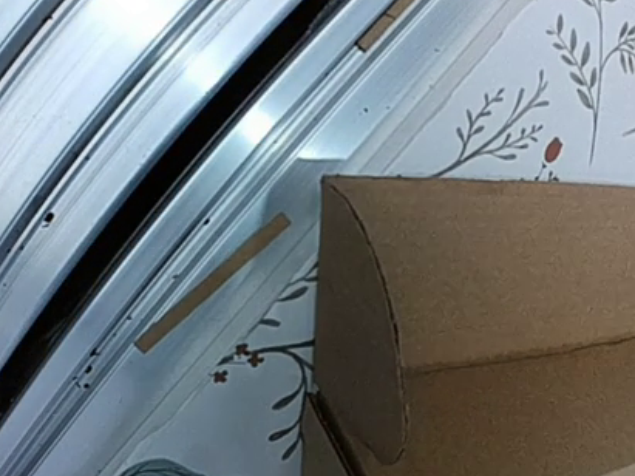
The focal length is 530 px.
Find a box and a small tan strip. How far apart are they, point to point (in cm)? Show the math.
Box: pixel (544, 356), depth ≈ 16.1 cm
Small tan strip: pixel (258, 243), depth ≈ 15.4 cm
Gap across the image ≈ 10.2 cm
Depth gap = 16.1 - 15.4 = 0.7 cm
Total distance = √(gap across the image² + depth gap²) = √(10.2² + 0.7²) = 10.2 cm
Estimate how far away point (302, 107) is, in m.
0.147
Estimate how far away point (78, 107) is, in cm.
11.7
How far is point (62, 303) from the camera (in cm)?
15.0
